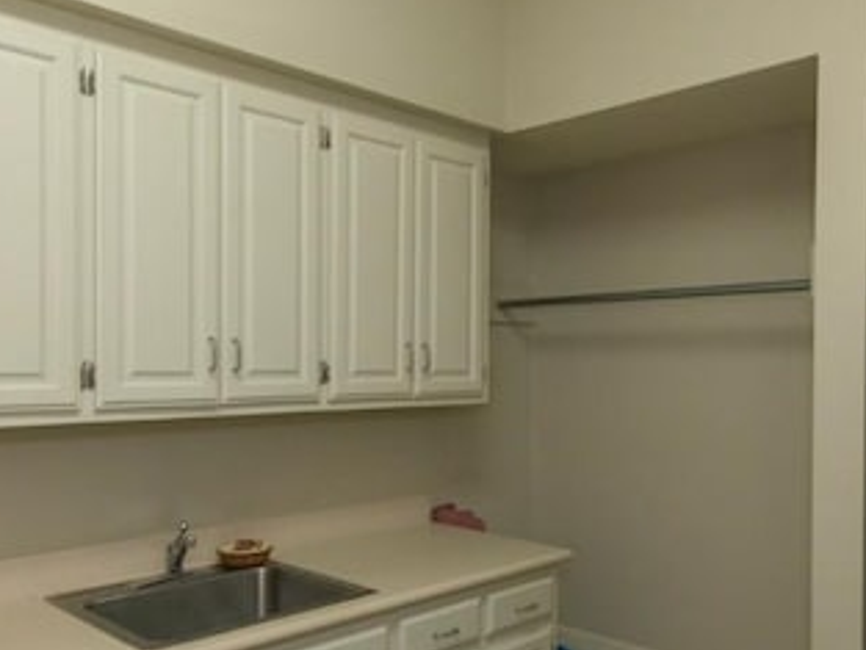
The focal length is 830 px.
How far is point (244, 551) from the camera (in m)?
2.408
